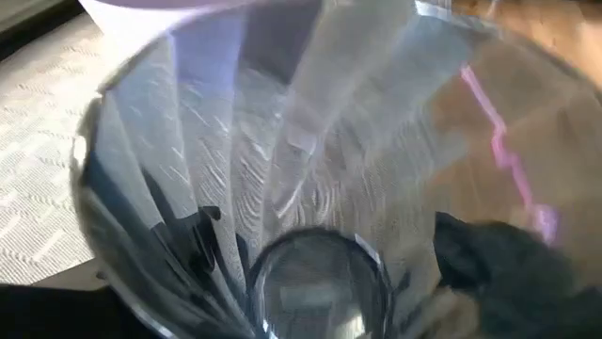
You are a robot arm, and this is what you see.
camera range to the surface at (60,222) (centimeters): 17.3
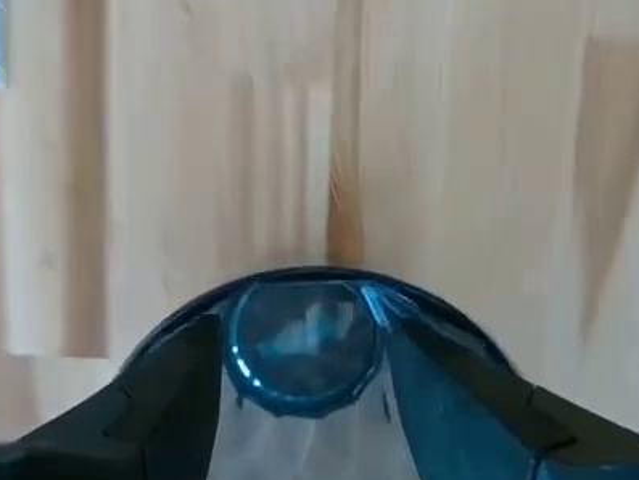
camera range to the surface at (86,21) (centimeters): 20.1
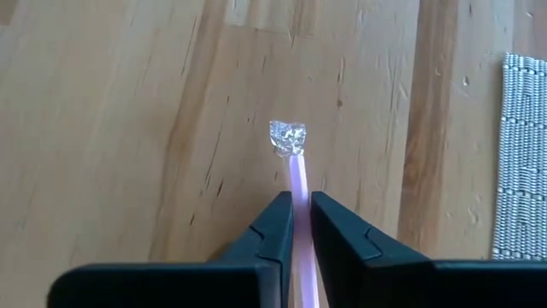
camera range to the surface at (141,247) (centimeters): 10.6
